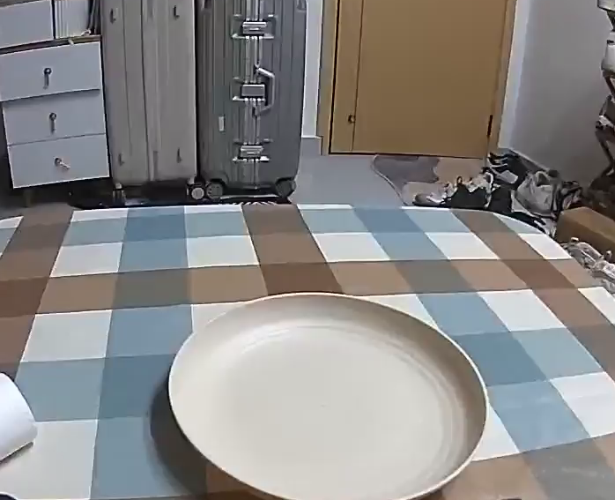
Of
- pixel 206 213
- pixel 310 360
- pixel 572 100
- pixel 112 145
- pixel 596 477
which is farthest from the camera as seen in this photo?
pixel 572 100

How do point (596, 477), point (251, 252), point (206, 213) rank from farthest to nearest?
point (206, 213) > point (251, 252) > point (596, 477)

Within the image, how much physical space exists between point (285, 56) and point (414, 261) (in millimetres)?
1339

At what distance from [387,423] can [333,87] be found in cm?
217.1

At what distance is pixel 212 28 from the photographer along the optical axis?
1611mm

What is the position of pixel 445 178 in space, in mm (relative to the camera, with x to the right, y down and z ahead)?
(600, -322, 2310)

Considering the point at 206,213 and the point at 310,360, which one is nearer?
the point at 310,360

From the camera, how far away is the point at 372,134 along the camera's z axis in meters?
2.48

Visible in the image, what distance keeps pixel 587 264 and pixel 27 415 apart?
150.2 centimetres

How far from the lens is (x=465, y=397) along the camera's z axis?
1.097 ft

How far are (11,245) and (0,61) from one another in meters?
1.29

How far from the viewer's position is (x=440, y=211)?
0.68 m

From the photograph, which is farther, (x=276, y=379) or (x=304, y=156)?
(x=304, y=156)

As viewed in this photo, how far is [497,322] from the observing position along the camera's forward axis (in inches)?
17.77

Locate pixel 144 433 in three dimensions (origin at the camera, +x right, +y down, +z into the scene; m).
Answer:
(-0.097, 0.109, 0.302)

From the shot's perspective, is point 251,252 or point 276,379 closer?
point 276,379

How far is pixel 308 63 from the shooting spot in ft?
7.38

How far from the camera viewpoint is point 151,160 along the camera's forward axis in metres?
1.75

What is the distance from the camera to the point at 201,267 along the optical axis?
0.49 m

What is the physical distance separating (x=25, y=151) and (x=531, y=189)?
185.7cm

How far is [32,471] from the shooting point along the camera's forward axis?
10.34 inches

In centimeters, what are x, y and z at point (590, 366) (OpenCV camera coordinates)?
(23.9, 8.7, 40.3)

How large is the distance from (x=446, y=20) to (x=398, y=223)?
6.733ft
